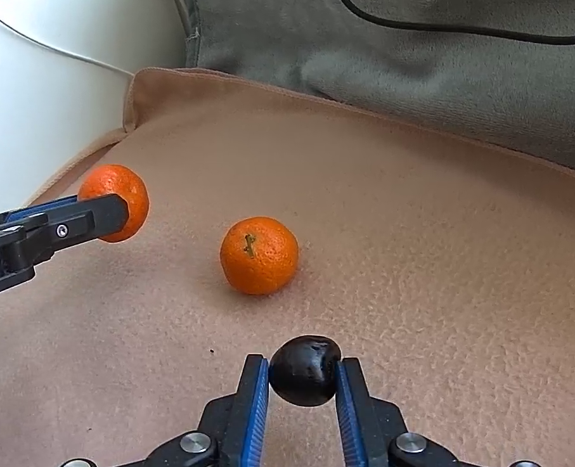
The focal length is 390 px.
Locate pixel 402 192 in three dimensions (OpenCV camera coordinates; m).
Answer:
(0.065, -0.024, 0.214)

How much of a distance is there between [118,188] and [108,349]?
0.08 metres

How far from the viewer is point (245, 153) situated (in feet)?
0.89

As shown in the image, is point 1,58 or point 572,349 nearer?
point 572,349

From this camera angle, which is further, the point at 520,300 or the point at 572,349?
the point at 520,300

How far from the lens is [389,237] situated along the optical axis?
0.637 feet

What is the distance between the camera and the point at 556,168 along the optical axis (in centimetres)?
18.6

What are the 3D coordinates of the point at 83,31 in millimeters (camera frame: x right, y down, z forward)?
(-171, -174, 266)

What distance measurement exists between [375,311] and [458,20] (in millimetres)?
161

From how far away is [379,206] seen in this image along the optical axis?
21.0 centimetres

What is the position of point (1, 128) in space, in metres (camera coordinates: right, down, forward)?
(-0.226, -0.089, 0.241)

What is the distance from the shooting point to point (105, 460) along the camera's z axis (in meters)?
0.14

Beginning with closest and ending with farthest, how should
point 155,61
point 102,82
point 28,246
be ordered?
point 28,246
point 102,82
point 155,61

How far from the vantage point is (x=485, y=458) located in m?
0.11

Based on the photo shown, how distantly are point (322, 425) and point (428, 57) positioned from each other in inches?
8.06

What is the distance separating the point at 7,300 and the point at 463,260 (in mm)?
286

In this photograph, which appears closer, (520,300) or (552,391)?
(552,391)

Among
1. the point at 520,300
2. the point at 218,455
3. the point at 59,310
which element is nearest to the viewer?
the point at 218,455

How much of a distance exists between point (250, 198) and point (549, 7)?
0.20 metres

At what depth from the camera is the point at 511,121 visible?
0.18 metres

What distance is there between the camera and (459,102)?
0.657 feet

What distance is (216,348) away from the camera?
0.564ft
